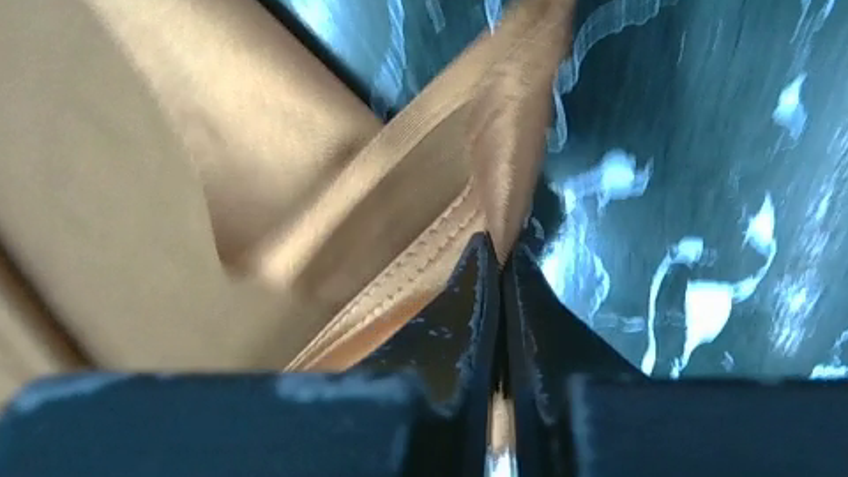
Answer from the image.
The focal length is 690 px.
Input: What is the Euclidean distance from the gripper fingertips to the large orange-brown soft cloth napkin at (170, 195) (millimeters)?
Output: About 102 mm.
